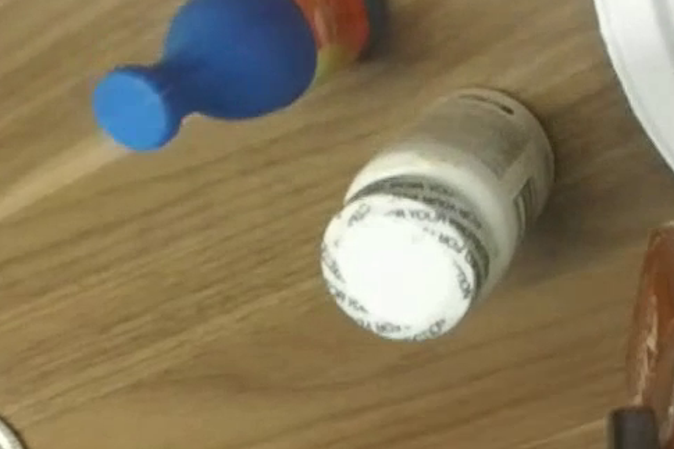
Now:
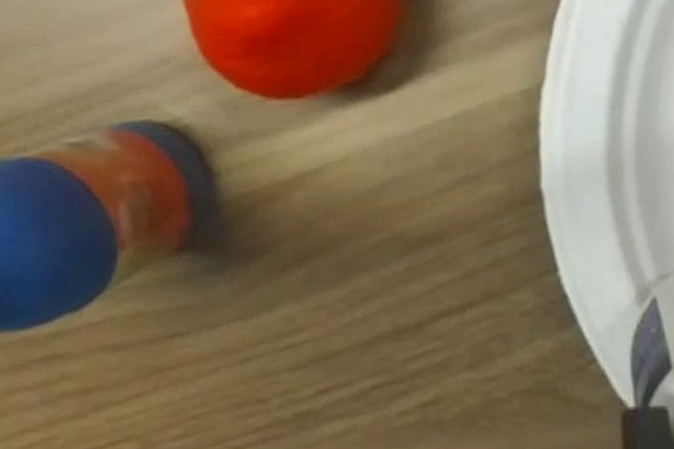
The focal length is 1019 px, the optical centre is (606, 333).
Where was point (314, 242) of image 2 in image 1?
[471, 43]
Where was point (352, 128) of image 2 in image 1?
out of view
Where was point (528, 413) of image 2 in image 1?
[665, 185]
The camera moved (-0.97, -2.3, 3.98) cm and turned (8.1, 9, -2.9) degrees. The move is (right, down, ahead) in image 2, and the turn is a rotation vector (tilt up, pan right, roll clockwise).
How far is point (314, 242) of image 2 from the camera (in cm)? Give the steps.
In image 1: (471, 43)
Lens distortion: small
Corrected for the turn = (471, 43) rotated by (-8.1, -9, 2.9) degrees = (321, 177)
Parallax in y = 177 − 242 = -65 px
Pixels from centre = 177 − 333 = -156 px
Depth = (focal length × move down − pixels from centre × move ahead) ÷ parallax = (1019 × (-2.3) − (-156) × 3.98) ÷ (-65) = (-2343.7 − (-620.88)) ÷ (-65) = -1722.82 ÷ (-65) = 26.5 cm
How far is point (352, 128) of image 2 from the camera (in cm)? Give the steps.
In image 1: out of view, so can't triangulate
Estimated depth ≈ 25.4 cm
